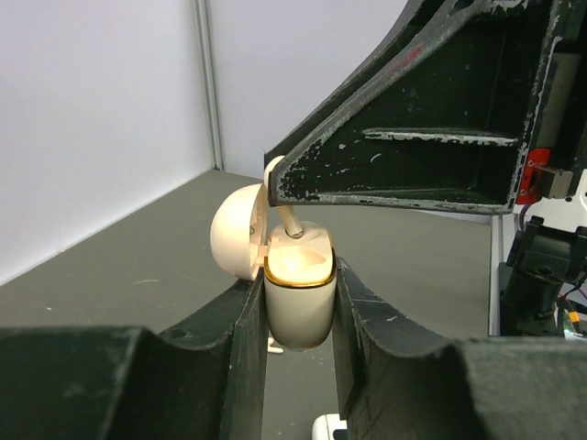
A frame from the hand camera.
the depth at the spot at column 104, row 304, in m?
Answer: 0.533 m
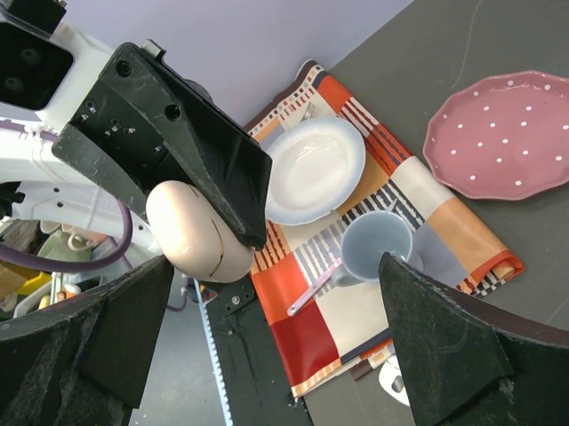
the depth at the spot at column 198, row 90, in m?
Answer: 0.211 m
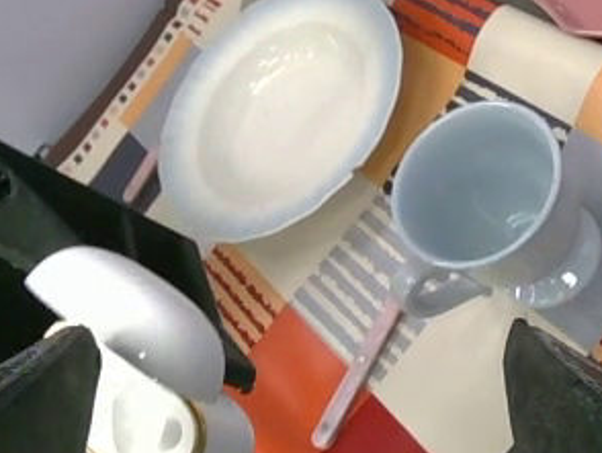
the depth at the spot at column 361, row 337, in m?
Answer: 0.493 m
